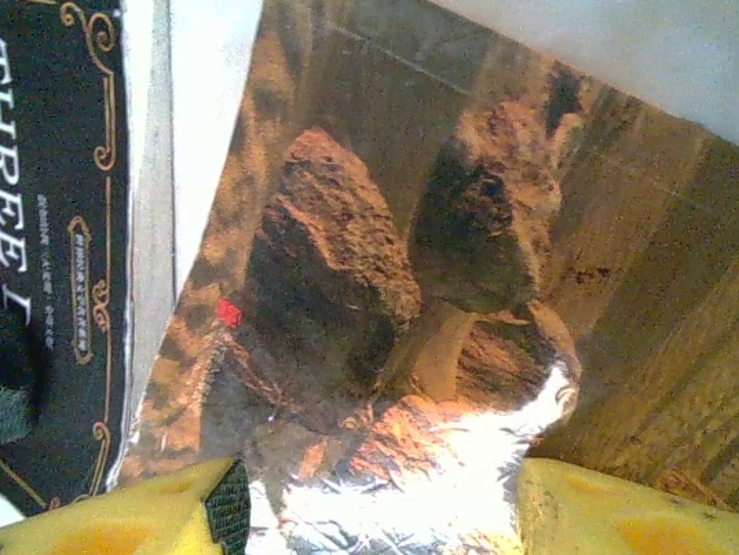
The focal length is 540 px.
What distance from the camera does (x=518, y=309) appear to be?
0.087 metres

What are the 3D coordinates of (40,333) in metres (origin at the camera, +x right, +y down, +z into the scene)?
(-0.093, 0.016, 0.153)

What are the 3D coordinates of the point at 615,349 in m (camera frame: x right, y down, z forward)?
(0.038, 0.011, 0.083)

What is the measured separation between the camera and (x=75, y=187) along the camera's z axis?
12.8cm

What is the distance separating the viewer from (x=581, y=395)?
0.286ft

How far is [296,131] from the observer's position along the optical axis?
9.5 centimetres

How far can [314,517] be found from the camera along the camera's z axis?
0.123 meters

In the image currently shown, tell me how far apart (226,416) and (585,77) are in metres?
0.097

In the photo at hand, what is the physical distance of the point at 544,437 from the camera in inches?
3.58

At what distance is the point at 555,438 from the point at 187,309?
0.078 meters

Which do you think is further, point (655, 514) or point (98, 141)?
point (98, 141)

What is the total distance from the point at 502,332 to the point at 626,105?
38 millimetres

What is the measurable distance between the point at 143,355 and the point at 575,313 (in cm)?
10.2

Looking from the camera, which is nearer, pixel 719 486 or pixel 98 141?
pixel 719 486

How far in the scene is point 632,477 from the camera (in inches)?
3.41

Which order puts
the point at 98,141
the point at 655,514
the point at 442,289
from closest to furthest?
the point at 655,514
the point at 442,289
the point at 98,141

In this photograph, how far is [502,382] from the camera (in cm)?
9.1

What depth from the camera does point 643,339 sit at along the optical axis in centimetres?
8.0

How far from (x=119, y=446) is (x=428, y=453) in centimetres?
9.1

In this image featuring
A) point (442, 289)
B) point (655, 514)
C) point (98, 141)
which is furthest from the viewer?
point (98, 141)

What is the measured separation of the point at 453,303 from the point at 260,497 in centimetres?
7.3

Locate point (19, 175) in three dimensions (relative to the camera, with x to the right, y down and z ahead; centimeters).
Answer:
(-8.9, -2.6, 13.8)

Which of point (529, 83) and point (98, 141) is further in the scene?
point (98, 141)
